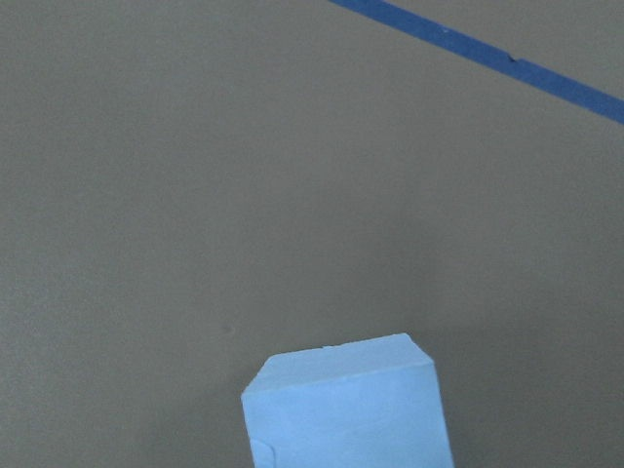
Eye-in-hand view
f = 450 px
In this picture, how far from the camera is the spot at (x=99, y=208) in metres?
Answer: roughly 0.213 m
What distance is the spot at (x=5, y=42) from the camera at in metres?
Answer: roughly 0.223 m
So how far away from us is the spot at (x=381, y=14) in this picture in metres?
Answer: roughly 0.211 m
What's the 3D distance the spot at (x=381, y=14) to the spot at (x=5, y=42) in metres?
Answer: roughly 0.185 m
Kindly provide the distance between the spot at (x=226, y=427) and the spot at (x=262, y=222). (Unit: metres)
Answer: roughly 0.093 m
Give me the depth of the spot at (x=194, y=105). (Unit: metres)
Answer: roughly 0.214 m
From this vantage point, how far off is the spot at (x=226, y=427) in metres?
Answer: roughly 0.202 m
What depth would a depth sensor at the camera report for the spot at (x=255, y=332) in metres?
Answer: roughly 0.204 m
